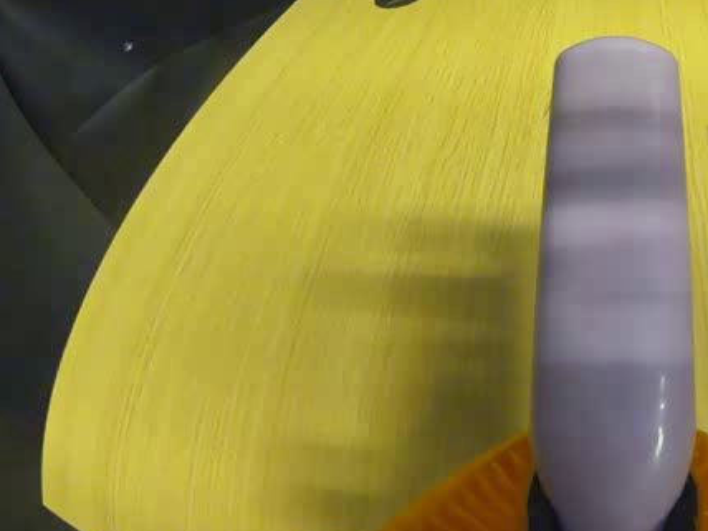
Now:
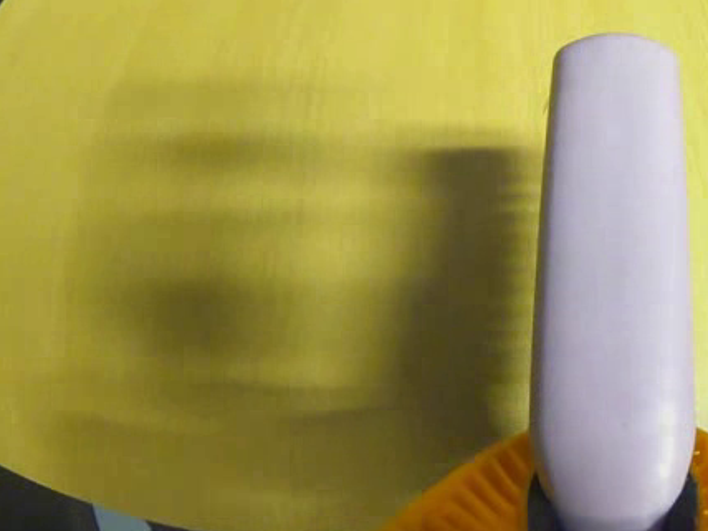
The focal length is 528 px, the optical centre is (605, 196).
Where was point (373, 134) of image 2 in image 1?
hidden
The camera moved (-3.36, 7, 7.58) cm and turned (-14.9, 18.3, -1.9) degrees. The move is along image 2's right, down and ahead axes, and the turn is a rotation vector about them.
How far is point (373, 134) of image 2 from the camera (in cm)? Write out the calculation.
Same point in image 1: hidden, so can't triangulate
Estimated depth ≈ 25.0 cm
